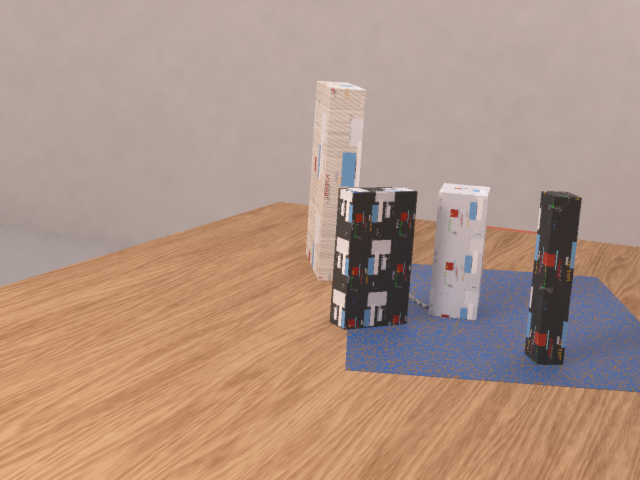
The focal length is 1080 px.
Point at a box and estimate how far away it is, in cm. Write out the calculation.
Location: (458, 251)
Opposite edges: (452, 317), (464, 185)
Size in pixels = √((464 − 452)² + (317 − 185)²) = 133 px
Actual size ≈ 18.1 cm
Distance = focal length × actual size / size in pixels = 1080 × 18.1 / 133 = 147.0 cm
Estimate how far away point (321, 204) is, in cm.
163.0
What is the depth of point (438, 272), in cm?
145.7
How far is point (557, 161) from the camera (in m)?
4.675
